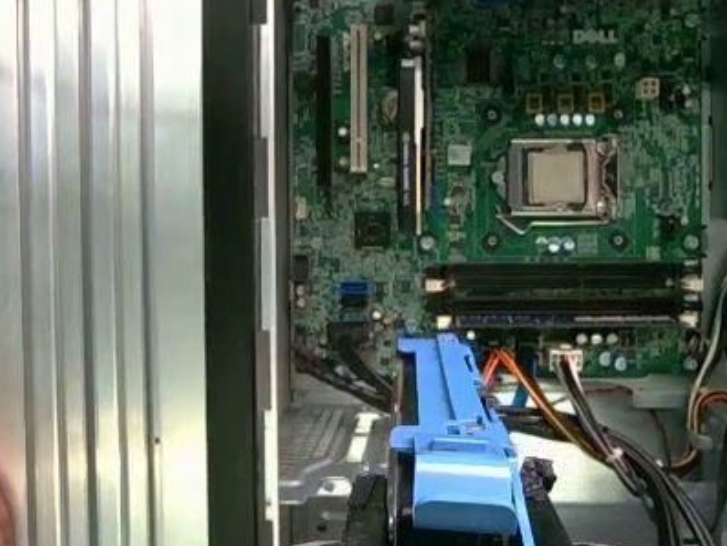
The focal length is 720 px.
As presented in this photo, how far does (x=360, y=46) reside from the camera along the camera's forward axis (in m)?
0.409

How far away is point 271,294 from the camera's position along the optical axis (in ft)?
0.942

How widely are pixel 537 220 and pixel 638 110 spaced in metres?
0.088

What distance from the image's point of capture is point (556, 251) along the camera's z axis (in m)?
0.419

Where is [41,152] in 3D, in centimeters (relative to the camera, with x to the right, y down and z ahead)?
(-20.5, -7.7, 46.6)

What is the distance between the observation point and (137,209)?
463 mm

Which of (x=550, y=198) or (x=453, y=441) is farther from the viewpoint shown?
(x=550, y=198)

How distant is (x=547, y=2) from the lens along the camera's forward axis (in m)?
0.414

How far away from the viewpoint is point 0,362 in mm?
481

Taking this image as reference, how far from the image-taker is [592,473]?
0.451m

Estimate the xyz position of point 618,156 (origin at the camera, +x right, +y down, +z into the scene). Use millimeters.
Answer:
(150, -69, 414)

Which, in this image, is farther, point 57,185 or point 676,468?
point 57,185

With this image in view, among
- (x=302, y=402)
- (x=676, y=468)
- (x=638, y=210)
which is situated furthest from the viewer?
(x=302, y=402)

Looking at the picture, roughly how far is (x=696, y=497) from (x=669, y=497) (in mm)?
32

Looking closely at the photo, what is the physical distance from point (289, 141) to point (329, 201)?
4.5 centimetres

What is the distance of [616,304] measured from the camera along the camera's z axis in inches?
16.47

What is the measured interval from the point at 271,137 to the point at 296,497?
147 millimetres

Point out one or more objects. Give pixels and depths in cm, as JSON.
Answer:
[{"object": "disk", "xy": [452, 464], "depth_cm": 13.1}]
